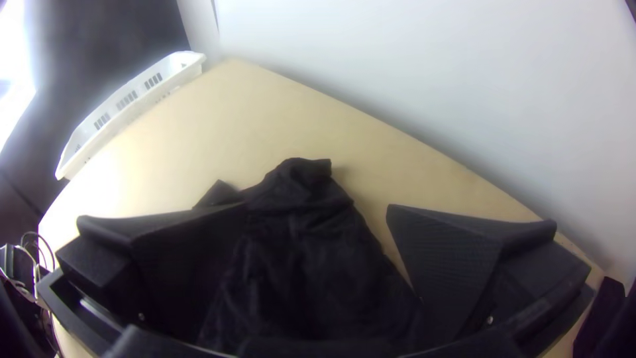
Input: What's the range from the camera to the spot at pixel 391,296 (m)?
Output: 0.175m from the camera.
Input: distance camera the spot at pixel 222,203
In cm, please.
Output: It's about 24.9cm away.
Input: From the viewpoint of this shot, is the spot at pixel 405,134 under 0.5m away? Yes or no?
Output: Yes
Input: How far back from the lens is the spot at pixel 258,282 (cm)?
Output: 19.1cm from the camera.
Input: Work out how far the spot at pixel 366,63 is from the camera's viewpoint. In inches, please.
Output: 17.0in, roughly.
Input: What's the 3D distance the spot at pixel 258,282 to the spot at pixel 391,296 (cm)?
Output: Around 12.9cm, point to point.
